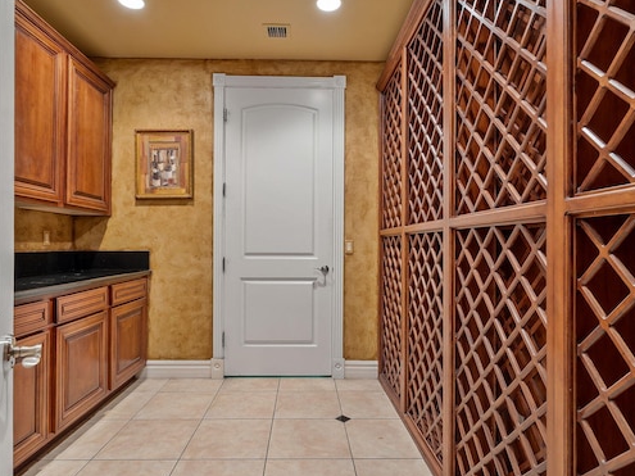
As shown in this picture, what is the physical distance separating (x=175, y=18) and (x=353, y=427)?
2.88 metres

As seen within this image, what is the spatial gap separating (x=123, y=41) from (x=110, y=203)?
1.23m

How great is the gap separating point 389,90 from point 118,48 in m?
2.11

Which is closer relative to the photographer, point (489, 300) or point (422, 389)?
point (489, 300)

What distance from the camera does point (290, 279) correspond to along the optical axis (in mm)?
3466

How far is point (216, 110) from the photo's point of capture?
346 centimetres

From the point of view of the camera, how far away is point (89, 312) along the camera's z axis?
2542mm

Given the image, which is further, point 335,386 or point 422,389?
point 335,386

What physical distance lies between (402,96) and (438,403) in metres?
1.86

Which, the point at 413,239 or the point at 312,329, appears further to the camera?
the point at 312,329

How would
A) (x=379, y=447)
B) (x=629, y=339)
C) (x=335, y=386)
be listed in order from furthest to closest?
1. (x=335, y=386)
2. (x=379, y=447)
3. (x=629, y=339)

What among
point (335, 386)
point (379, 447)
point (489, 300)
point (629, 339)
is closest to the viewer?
point (629, 339)

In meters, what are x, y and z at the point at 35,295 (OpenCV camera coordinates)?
(-1.36, 0.28, 2.02)

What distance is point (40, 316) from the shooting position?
2.09m

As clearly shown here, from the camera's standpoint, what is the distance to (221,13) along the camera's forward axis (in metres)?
2.76

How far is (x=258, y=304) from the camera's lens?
136 inches

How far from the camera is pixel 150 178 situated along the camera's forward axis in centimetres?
344

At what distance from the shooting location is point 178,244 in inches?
136

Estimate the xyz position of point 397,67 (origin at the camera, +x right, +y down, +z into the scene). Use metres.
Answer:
(0.55, -1.18, 2.93)

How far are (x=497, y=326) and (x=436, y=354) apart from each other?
0.68m

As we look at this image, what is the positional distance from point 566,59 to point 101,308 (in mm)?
2747

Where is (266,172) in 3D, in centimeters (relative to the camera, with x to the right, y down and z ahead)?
(-42, -53, 346)

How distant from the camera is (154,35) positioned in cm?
306
